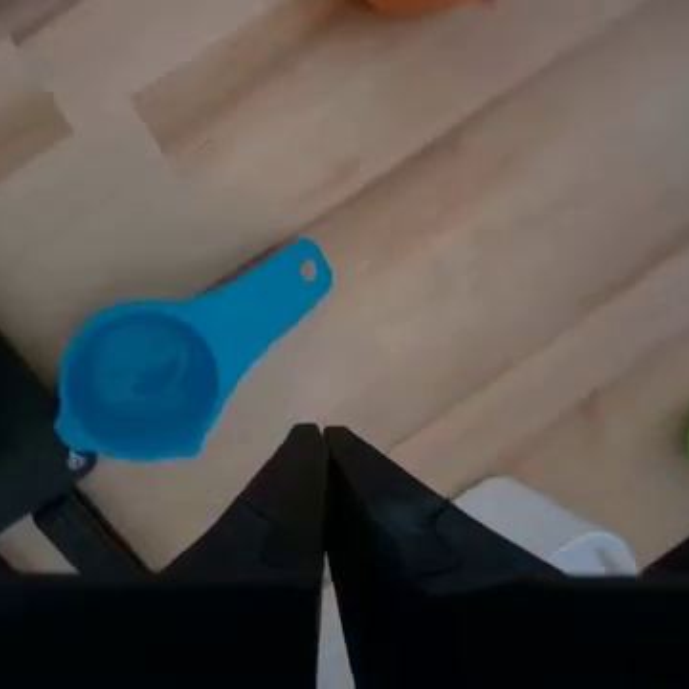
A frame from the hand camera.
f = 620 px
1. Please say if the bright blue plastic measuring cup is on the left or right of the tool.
Left.
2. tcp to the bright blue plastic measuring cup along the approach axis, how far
About 18.6 cm.
